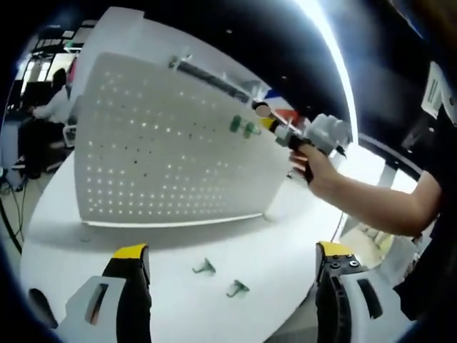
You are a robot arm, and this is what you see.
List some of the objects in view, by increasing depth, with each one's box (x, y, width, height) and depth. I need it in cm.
white pegboard: [75, 53, 215, 171]; 27.1 cm
green plastic hook: [226, 280, 24, 18]; 27.7 cm
green plastic hook: [192, 258, 24, 16]; 30.8 cm
green plastic hook: [243, 122, 18, 17]; 39.7 cm

